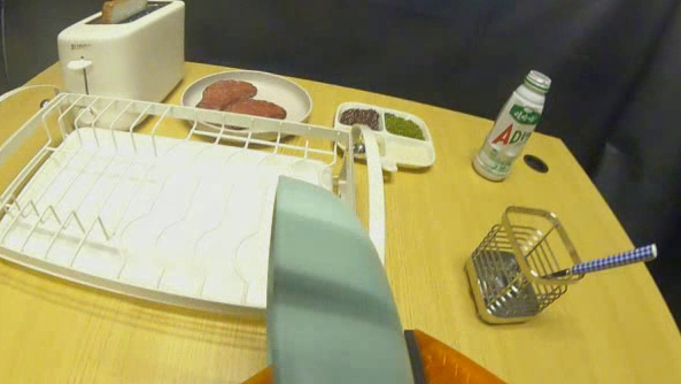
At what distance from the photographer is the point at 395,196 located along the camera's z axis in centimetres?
48.4

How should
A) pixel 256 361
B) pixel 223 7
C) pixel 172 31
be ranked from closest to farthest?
1. pixel 256 361
2. pixel 172 31
3. pixel 223 7

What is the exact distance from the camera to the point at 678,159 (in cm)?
64.8

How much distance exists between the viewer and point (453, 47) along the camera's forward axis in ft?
2.504

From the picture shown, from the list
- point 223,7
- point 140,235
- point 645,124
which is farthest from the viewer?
point 645,124

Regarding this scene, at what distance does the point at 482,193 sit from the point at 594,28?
67.6cm

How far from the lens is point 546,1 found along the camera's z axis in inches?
26.84

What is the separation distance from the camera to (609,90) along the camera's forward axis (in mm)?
817

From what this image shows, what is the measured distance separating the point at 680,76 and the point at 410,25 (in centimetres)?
72.1

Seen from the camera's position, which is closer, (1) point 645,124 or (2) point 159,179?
(2) point 159,179

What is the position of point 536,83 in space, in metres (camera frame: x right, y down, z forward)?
(0.273, -0.177, 0.457)

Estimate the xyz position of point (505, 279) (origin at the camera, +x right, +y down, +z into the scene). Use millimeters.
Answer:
(163, 101, 339)

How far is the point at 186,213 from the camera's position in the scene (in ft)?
1.212

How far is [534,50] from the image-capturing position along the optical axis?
0.769m

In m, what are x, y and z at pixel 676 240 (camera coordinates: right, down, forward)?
(0.816, 0.142, 0.639)

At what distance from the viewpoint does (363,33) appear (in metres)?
0.730

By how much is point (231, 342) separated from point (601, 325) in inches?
16.35

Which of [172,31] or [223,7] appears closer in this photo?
[172,31]

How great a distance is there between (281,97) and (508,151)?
38.0 centimetres

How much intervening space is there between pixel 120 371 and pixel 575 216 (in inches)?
25.67

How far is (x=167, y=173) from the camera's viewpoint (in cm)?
40.9

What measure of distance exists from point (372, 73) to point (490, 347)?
0.679 m

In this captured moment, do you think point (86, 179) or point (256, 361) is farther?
point (86, 179)
